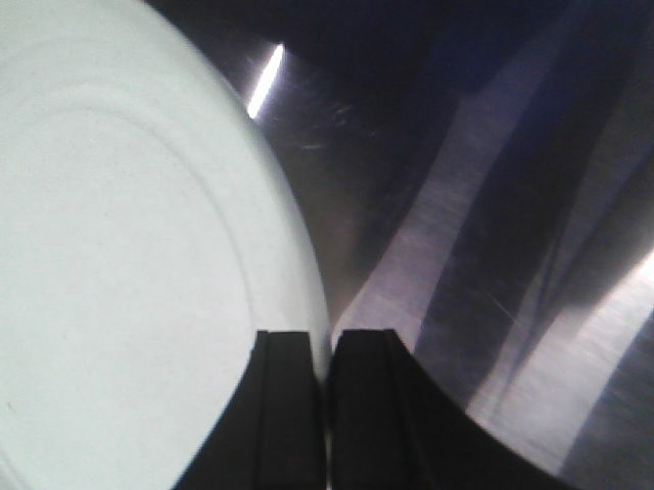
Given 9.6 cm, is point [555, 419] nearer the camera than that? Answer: no
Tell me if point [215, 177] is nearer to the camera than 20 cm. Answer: yes
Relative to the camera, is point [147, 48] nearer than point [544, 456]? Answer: yes
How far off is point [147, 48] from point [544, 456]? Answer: 20.9 cm
